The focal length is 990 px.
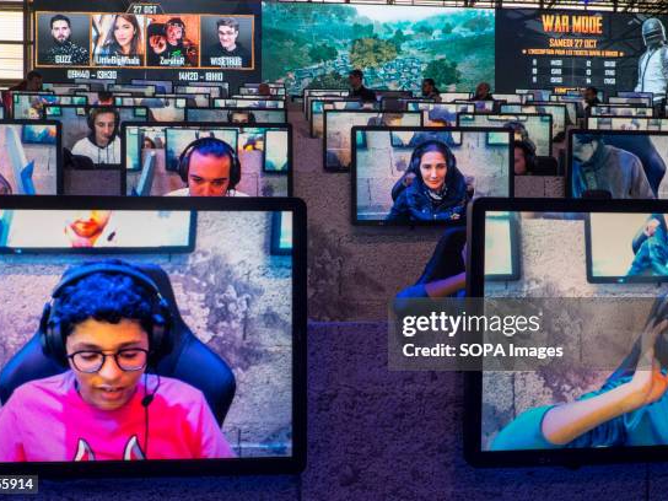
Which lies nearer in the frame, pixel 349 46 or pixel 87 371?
pixel 87 371

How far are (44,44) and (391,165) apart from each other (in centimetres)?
1477

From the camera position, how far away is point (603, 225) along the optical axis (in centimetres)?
124

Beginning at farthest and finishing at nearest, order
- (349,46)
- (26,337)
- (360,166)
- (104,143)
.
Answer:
(349,46) > (104,143) > (360,166) > (26,337)

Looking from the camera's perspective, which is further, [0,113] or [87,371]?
[0,113]

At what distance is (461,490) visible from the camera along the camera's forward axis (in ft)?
4.27

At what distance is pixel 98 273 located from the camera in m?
1.15

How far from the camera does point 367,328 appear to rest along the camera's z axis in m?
1.26

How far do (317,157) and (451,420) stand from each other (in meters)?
3.20

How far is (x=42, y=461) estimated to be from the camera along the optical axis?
1.17 m

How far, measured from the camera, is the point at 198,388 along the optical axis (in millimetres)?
1164

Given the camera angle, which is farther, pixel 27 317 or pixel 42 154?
pixel 42 154

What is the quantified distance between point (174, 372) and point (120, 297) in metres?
0.11

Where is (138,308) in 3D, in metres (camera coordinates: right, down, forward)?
(-0.23, 0.07, 1.15)

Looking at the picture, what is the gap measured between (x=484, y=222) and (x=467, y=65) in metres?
17.9

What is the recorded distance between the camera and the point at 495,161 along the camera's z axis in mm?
3526

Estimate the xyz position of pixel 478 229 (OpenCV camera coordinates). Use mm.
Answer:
(175, -26, 1201)

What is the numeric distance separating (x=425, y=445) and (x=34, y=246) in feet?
1.82

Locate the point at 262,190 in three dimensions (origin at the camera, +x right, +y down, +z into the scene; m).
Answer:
(-0.26, -0.21, 3.53)

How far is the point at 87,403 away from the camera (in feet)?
3.77

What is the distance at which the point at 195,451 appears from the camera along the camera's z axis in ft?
3.90

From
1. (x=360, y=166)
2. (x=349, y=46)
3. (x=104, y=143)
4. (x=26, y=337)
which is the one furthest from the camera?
(x=349, y=46)

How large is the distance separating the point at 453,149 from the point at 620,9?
18274 mm
